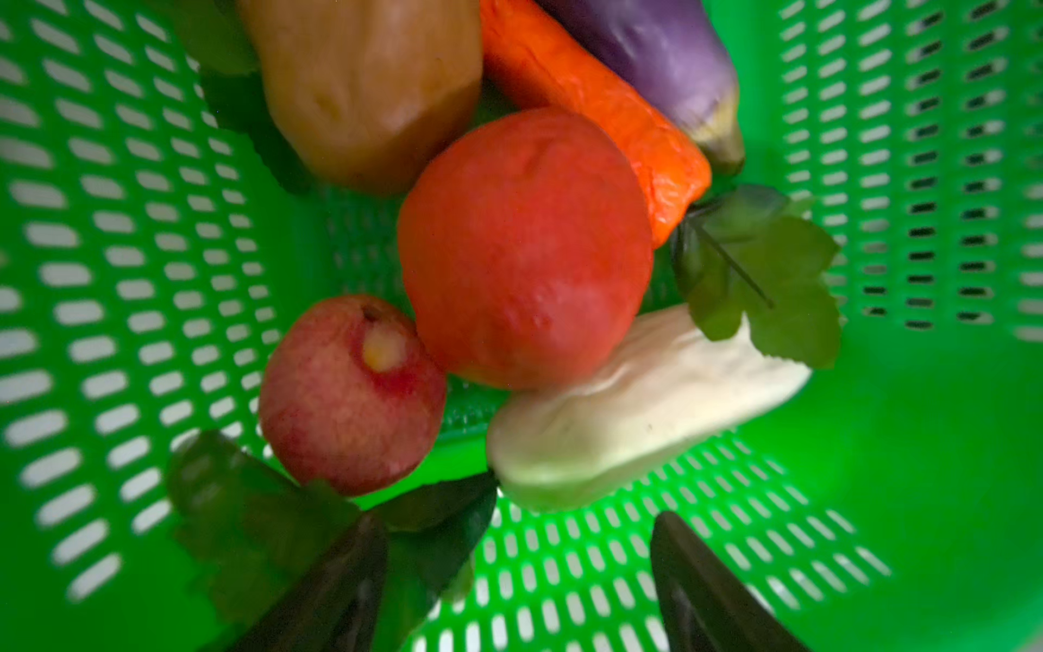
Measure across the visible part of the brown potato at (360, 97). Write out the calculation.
True size ≈ 5.5 cm
Edge pixels: (265, 97), (478, 97)
Apparent size = 478 - 265 = 213 px
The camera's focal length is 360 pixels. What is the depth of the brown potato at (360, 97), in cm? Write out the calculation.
Depth = focal length * true size / apparent size = 360 * 5.5 / 213 = 9.3 cm
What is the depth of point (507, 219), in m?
0.08
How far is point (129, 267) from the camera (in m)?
0.10
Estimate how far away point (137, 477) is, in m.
0.10
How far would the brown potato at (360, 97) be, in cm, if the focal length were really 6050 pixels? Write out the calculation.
Depth = focal length * true size / apparent size = 6050 * 5.5 / 213 = 156.2 cm
